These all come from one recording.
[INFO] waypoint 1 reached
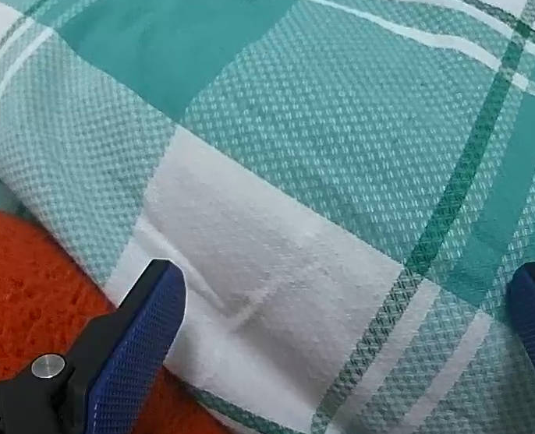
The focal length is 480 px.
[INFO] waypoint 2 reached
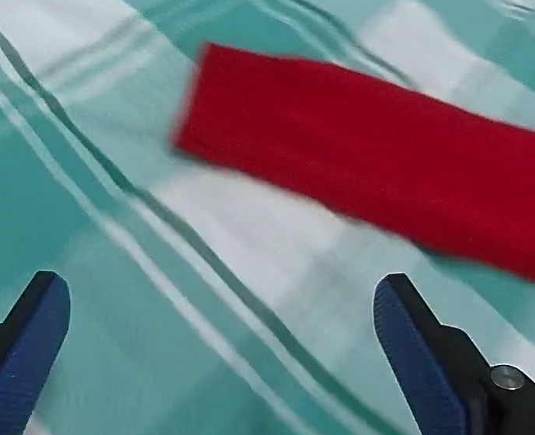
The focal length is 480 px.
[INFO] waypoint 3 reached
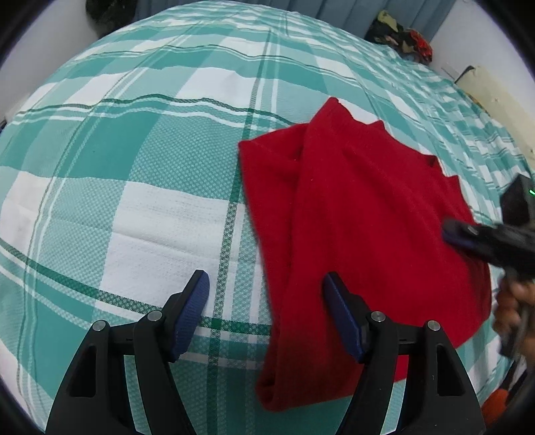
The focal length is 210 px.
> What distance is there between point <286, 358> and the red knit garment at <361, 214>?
10.4 cm
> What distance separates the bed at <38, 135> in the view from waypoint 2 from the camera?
20.0 cm
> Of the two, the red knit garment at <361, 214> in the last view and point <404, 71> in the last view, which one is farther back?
Point <404, 71> in the last view
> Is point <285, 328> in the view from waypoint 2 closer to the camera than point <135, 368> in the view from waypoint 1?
No
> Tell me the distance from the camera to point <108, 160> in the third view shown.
11.9 cm
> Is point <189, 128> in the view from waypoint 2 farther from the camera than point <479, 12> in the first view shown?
Yes
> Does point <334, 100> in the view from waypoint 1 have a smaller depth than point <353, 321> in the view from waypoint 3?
No
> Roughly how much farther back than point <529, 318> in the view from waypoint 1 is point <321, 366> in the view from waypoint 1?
3.2 cm
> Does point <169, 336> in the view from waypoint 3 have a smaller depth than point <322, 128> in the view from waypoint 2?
Yes
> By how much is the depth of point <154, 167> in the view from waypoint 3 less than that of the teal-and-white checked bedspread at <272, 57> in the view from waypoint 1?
2.2 cm
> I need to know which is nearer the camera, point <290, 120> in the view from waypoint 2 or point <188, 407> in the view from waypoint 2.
Point <188, 407> in the view from waypoint 2
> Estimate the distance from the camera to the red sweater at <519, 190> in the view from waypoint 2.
23.9 cm
